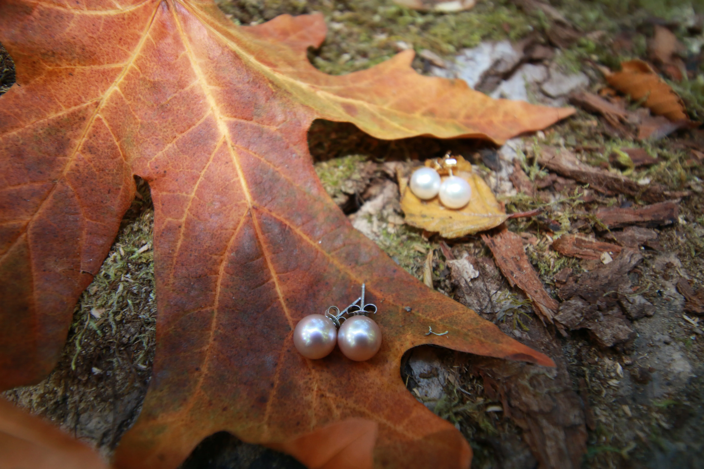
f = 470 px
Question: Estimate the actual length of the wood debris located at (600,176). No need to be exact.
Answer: 0.04 meters end to end.

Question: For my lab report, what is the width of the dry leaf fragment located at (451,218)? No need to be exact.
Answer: Somewhere near 0.02 meters.

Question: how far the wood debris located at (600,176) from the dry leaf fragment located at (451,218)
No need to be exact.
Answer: roughly 0.04 meters

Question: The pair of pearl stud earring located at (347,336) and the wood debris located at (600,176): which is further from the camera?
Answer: My answer is the wood debris.

